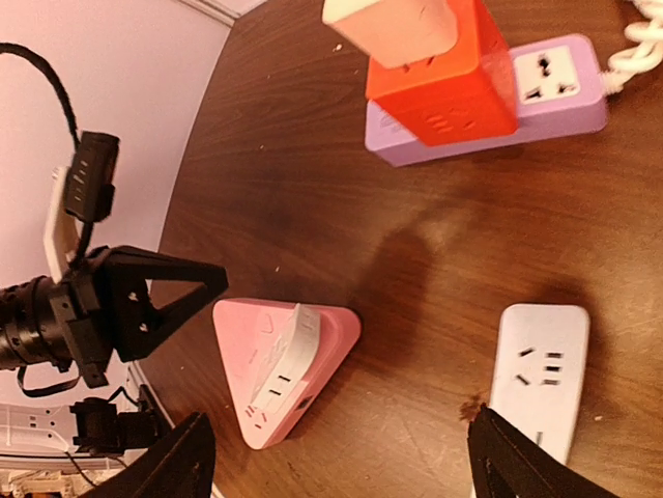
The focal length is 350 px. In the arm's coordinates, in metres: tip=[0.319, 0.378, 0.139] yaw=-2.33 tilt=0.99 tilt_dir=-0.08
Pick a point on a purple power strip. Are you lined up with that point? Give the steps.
Purple power strip: at (578, 113)
Where the gripper would land if lowered vertically: (492, 385)
Offset right in the image: about 0.081 m
Offset up in the image: about 0.133 m
Image right, in the arm's axes = (cos(yaw), sin(yaw)) = (cos(-2.33), sin(-2.33)) = (-0.688, -0.725)
Image up, in the arm's axes = (-sin(yaw), cos(yaw)) = (0.725, -0.688)
Move = offset right * image right + offset up * image up = 0.081 * (-0.688, -0.725) + 0.133 * (0.725, -0.688) = (0.041, -0.150) m
New position = tip + move = (0.319, 0.378) + (0.041, -0.150) = (0.360, 0.228) m
Length of the move = sqrt(0.041^2 + (-0.150)^2) = 0.156 m
Lined up (within 0.02 m)? 0.156 >= 0.02, so no
